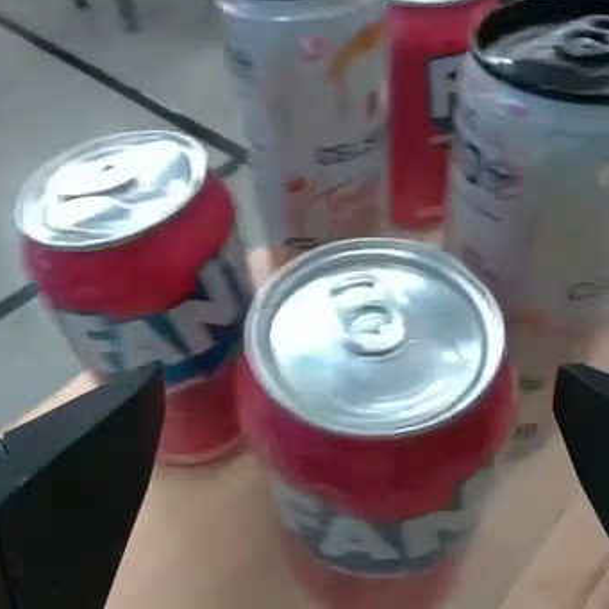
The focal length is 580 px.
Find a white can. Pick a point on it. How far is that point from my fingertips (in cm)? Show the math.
Where the fingertips would meet: pixel (366, 393), depth ≈ 11.0 cm
White can: pixel (302, 13), depth ≈ 17.2 cm
Forward = object depth − fingertip depth = 17.2 − 11.0 = 6.2 cm
Right of the fingertips ≈ -1.3 cm
Down from the fingertips ≈ -10.2 cm
Distance = √(forward² + right² + down²) = √(6.2² + (-1.3)² + (-10.2)²) = 12.0 cm
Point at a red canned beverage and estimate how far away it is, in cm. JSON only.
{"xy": [124, 208], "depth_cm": 16.0}
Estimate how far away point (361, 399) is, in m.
0.111
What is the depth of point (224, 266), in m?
0.175
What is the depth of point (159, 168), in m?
0.171
